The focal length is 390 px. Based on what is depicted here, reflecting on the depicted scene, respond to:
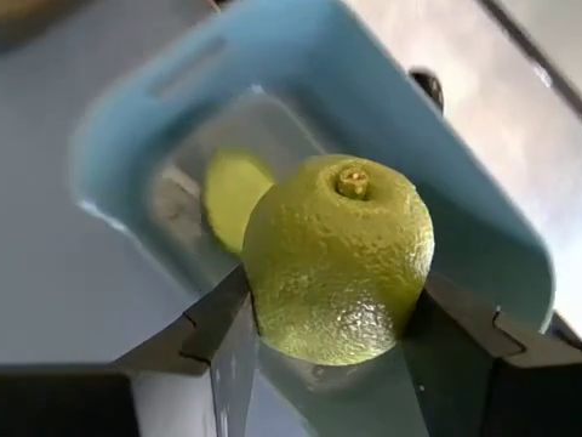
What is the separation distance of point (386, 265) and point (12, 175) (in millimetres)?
218

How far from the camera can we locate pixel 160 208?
22.5 centimetres

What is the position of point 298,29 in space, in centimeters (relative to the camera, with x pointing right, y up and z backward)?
(0.4, 9.7, -20.2)

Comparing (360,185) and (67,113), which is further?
(67,113)

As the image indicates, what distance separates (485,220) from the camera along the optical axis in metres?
0.214

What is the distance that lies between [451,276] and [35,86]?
0.262 metres

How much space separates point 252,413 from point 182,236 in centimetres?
11.2

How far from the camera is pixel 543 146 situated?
325 millimetres

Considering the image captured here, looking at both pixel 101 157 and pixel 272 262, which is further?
pixel 101 157

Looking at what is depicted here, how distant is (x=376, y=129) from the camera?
0.743ft

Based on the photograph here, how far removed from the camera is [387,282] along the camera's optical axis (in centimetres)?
8.3

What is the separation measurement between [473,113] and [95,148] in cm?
27.2

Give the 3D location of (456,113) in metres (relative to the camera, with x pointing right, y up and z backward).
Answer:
(0.126, 0.080, -0.302)

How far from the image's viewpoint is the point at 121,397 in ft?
0.118

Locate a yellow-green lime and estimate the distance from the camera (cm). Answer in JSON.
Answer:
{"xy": [338, 257], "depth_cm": 8.2}

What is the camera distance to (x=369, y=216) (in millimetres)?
84

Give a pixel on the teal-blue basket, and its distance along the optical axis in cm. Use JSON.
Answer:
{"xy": [133, 134], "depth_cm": 18.5}

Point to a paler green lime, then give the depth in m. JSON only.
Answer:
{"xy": [228, 193], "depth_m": 0.200}

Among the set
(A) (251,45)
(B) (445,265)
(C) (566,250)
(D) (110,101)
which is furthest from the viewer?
(C) (566,250)

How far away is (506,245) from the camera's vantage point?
210 millimetres
